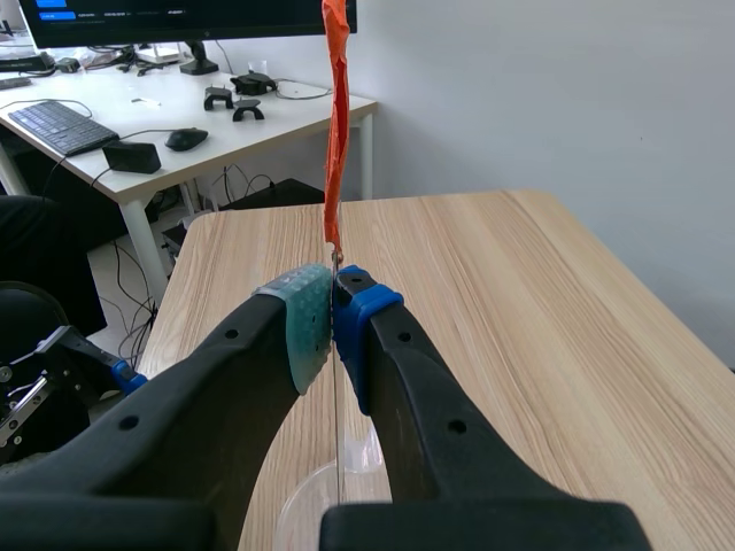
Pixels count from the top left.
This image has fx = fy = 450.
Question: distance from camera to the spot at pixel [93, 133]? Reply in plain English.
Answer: I'd say 38.7 in.

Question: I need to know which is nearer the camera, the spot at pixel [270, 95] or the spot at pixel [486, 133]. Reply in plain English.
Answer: Should be the spot at pixel [486, 133].

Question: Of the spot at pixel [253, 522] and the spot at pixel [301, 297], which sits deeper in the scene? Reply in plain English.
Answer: It's the spot at pixel [253, 522].

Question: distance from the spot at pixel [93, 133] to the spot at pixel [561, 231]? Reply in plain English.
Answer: My estimate is 38.8 in.

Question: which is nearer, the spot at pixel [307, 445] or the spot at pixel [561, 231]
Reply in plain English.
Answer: Closer: the spot at pixel [307, 445]

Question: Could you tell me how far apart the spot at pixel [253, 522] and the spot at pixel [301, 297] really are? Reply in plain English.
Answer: I get 12.0 in.

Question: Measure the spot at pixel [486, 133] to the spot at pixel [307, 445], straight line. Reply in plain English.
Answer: Somewhere around 32.8 in.

